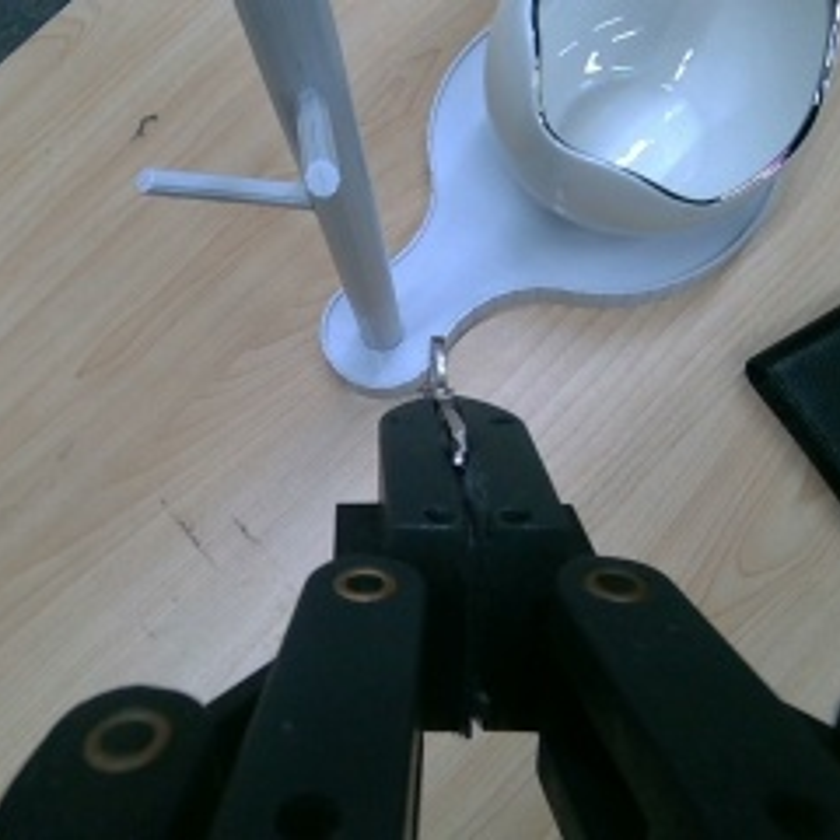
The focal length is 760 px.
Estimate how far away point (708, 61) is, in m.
0.34
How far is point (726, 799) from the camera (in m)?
0.05
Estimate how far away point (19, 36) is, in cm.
113.7
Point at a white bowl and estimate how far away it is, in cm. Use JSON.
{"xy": [652, 96], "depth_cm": 36.0}
